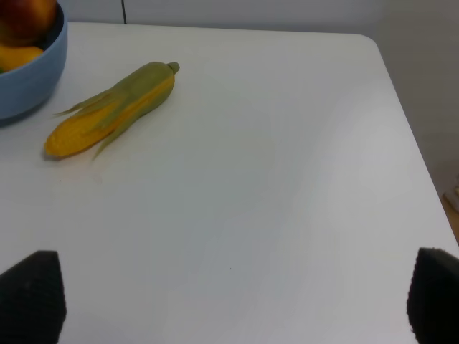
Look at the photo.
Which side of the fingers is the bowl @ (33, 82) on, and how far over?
Left by 216 millimeters.

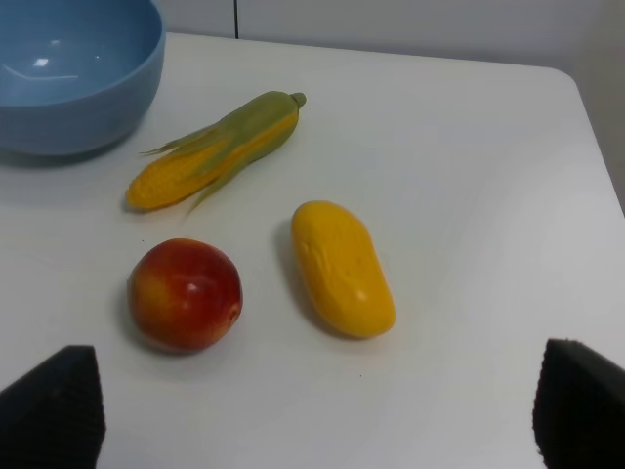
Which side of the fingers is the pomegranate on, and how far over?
Left by 85 millimeters.

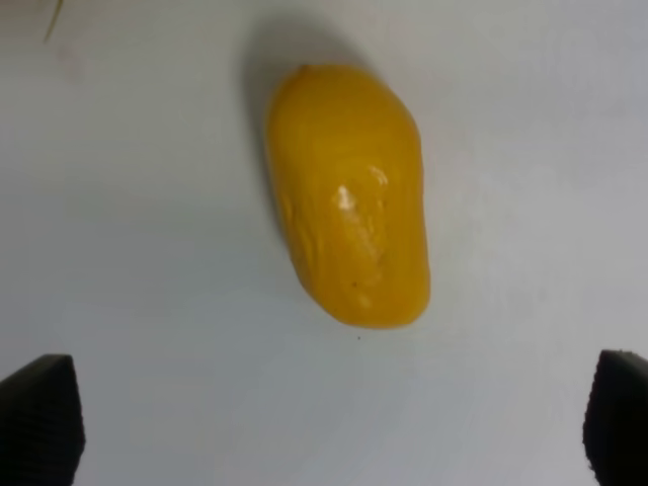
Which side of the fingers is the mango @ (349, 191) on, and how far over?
Right by 6 millimeters.

